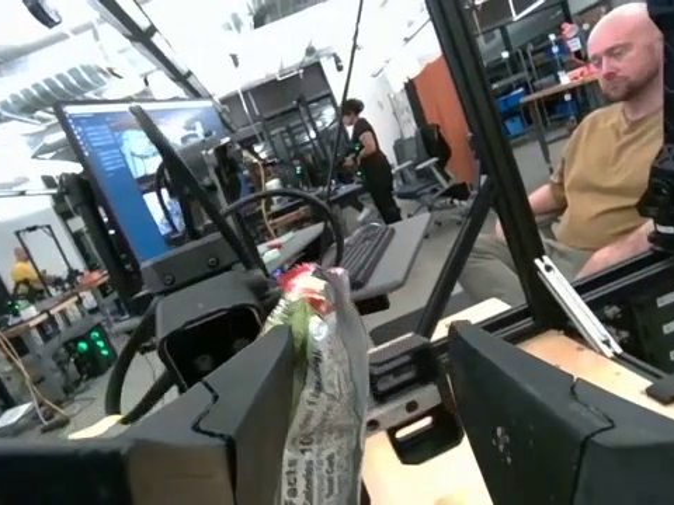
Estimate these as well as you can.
Q1. How far is the spot at pixel column 662, row 176 located from the spot at pixel column 16, row 72? (in meters)
A1. 5.07 meters

Q2. How far is the spot at pixel column 61, row 355 located from the spot at pixel column 312, row 455? (in meters)
A2. 5.19 meters

Q3. How far is the spot at pixel column 184, row 328 located from the spot at pixel column 291, row 49? (in meters)
A3. 5.43 meters

Q4. From where this photo was taken, how far away is the spot at pixel column 662, row 176? (in meters)
A4. 0.65 meters

Q5. How far is the spot at pixel column 184, row 328 from where the picture was taken? (in meters)
A5. 0.19 meters

Q6. Distance from camera: which is greater, the spot at pixel column 291, row 49 or the spot at pixel column 16, row 72?
A6. the spot at pixel column 291, row 49

